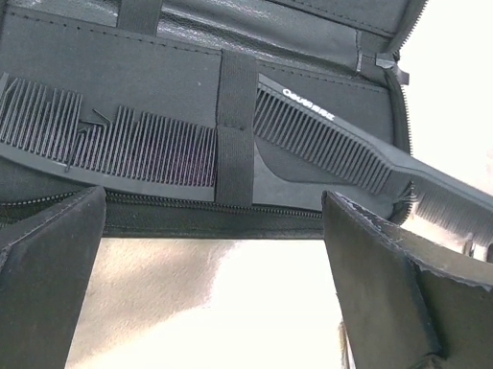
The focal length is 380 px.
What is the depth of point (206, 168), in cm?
16.9
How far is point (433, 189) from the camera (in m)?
0.213
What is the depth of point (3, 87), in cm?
14.4
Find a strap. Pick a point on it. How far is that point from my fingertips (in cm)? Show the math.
Where the fingertips would meet: pixel (211, 203), depth ≈ 14.8 cm
Strap: pixel (236, 138), depth ≈ 17.8 cm
Ahead = object depth - fingertip depth = 17.8 - 14.8 = 3.0 cm
Right of the fingertips ≈ 1.0 cm
Down from the fingertips ≈ -2.6 cm
Straight-line distance = √(ahead² + right² + down²) = √(3.0² + 1.0² + (-2.6)²) = 4.1 cm
